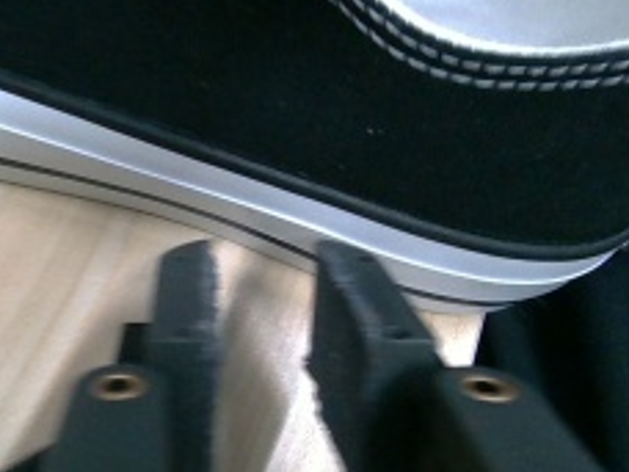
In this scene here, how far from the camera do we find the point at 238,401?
0.403 ft

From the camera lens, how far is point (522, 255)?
0.130 meters

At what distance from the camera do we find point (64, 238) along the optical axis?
0.404 ft

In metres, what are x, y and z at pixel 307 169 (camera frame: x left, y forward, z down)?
(0.002, 0.116, -0.013)

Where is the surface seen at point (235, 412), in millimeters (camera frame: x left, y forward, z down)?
(16, 122, 36)

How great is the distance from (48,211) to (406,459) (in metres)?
0.090

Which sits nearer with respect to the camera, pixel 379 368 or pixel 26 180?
pixel 379 368

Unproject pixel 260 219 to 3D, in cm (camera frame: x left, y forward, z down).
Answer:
(1.1, 12.1, -0.3)

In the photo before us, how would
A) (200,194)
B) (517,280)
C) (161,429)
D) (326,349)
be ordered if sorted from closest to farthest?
(161,429) < (326,349) < (200,194) < (517,280)

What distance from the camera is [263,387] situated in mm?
126

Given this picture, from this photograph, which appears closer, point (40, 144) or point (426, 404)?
point (426, 404)

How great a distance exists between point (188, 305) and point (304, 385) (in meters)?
0.055

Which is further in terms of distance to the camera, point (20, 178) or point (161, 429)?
point (20, 178)

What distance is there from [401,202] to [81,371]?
7.2 cm

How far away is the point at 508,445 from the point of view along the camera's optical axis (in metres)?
0.064

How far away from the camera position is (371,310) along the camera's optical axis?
0.277 ft

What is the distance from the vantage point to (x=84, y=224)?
0.412ft

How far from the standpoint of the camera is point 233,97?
0.340 ft

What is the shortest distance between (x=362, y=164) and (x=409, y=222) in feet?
0.057

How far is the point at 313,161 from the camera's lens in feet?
0.375

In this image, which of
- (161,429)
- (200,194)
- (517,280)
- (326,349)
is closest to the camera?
(161,429)

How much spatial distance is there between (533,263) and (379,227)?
0.111 feet

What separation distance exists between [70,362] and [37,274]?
0.020 meters
